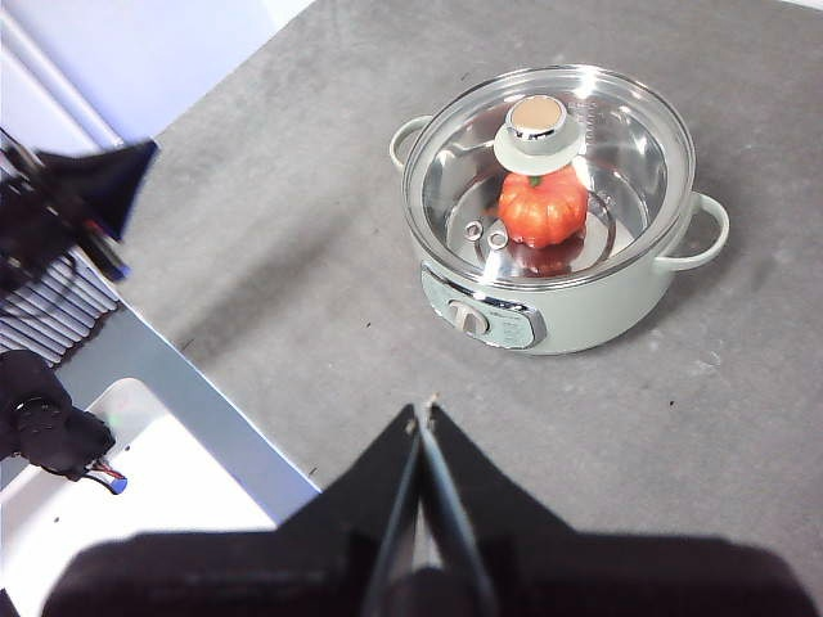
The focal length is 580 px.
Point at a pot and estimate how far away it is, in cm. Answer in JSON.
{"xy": [558, 298], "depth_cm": 43.8}
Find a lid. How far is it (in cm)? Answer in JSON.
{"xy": [598, 153], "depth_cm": 54.0}
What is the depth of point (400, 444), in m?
0.107
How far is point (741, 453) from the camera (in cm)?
47.1
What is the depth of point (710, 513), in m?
0.454
